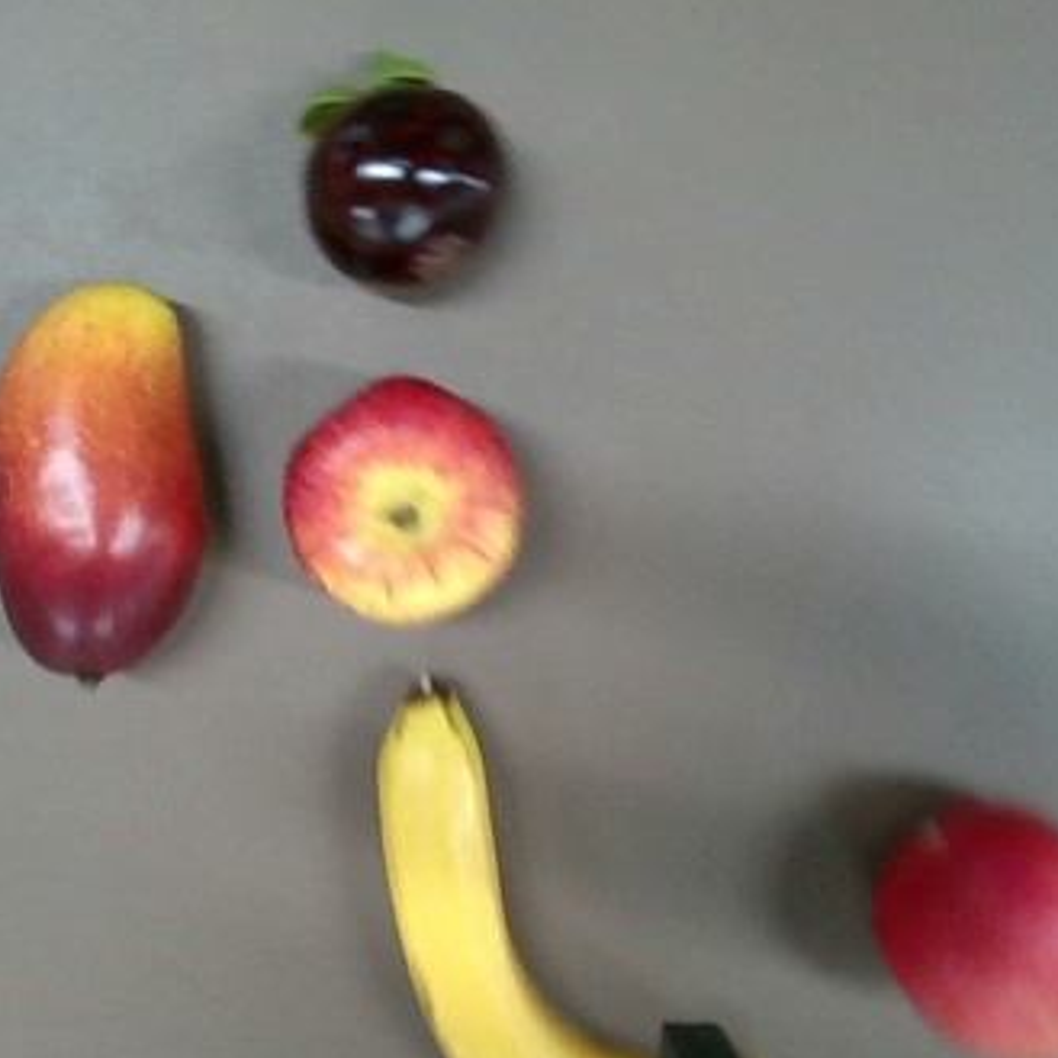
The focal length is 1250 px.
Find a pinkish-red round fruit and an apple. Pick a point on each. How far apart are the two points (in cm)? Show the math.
Pinkish-red round fruit: at (1017, 940), depth ≈ 36.5 cm
Apple: at (403, 483), depth ≈ 35.7 cm
Difference in the image plane ≈ 22.5 cm
Depth difference = 36.5 - 35.7 = 0.8 cm
Total distance = sqrt(difference in the image plane^2 + depth difference^2) = sqrt(22.5^2 + 0.8^2) = 22.5 cm
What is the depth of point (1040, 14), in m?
0.385
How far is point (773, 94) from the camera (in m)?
0.392
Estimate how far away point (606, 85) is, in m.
0.394
